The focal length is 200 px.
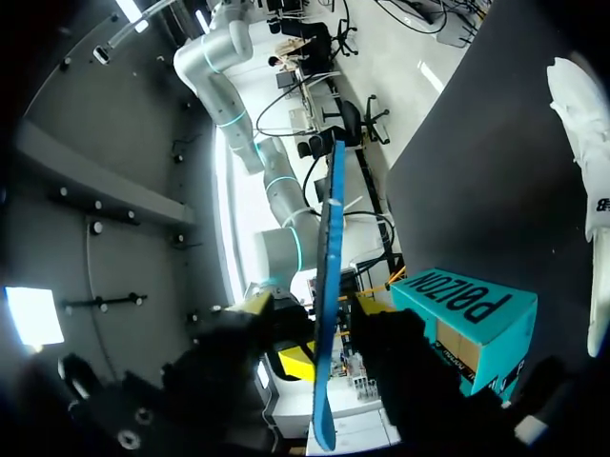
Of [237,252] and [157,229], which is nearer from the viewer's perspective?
[157,229]

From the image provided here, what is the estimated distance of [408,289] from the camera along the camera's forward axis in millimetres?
443

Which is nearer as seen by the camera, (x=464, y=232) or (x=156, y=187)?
(x=464, y=232)

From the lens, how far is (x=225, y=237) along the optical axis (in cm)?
289.5

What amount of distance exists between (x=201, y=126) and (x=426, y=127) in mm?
4238

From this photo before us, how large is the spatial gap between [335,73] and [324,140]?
1.68m

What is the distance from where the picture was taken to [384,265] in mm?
2883

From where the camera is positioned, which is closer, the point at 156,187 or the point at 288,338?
the point at 288,338

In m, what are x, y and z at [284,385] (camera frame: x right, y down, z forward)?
(-0.453, 2.938, 2.766)

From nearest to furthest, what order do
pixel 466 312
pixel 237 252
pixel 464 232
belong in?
pixel 466 312 < pixel 464 232 < pixel 237 252

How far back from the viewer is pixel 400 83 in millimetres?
1365

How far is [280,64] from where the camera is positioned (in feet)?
9.07

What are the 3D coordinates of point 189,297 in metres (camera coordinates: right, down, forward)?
(-1.990, 1.220, 2.736)

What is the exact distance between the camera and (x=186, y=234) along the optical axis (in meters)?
3.05

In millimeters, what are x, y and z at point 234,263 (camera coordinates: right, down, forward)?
(-1153, 609, 2928)

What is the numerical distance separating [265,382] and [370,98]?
449.8 cm

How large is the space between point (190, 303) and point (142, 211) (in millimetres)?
1702

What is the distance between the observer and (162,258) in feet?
7.70

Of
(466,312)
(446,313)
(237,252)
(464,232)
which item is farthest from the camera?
(237,252)

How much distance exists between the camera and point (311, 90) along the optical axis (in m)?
3.37

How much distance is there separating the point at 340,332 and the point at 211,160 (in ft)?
11.54

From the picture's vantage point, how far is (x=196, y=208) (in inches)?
122.83

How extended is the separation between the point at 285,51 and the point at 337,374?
5447mm
